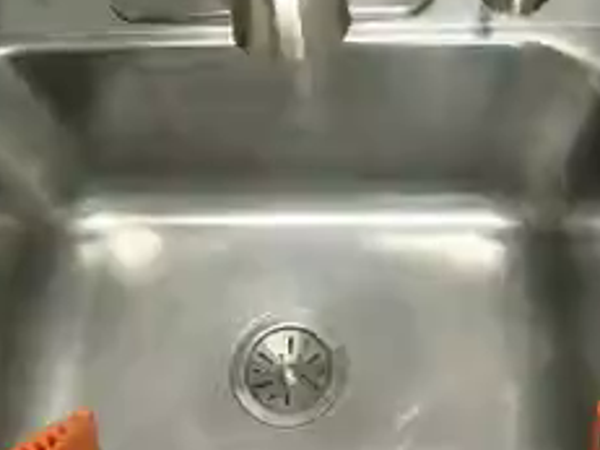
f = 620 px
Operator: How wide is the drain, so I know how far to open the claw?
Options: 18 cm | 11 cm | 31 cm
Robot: 11 cm
